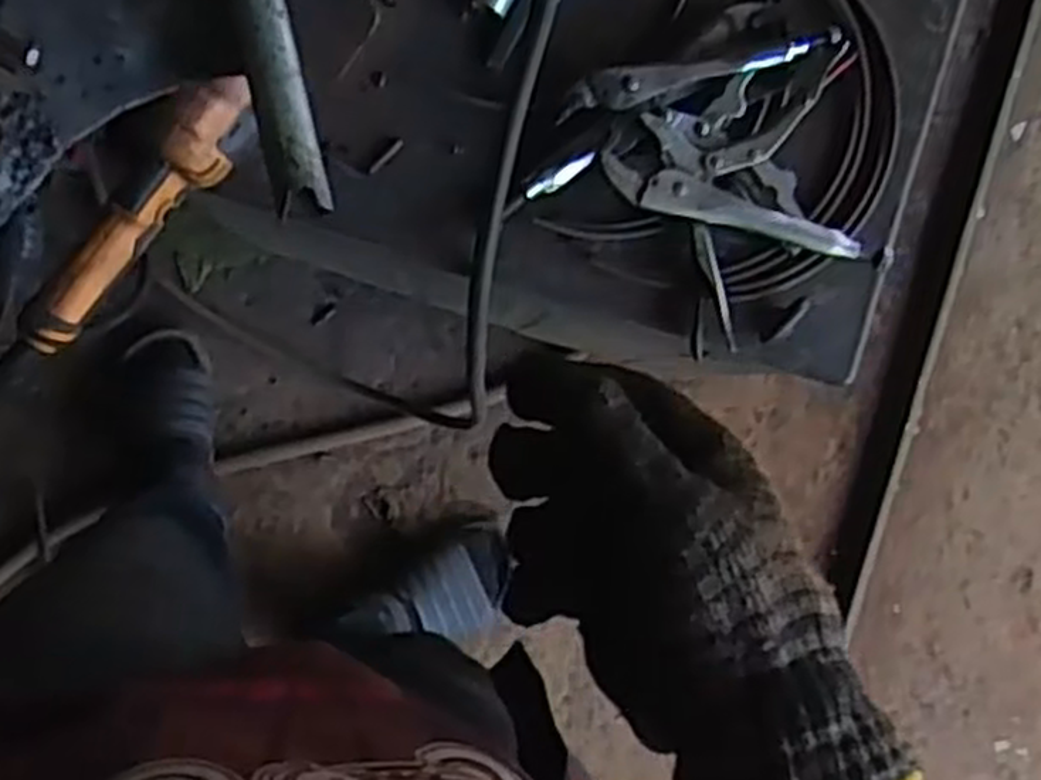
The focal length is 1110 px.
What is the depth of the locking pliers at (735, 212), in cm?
68.7
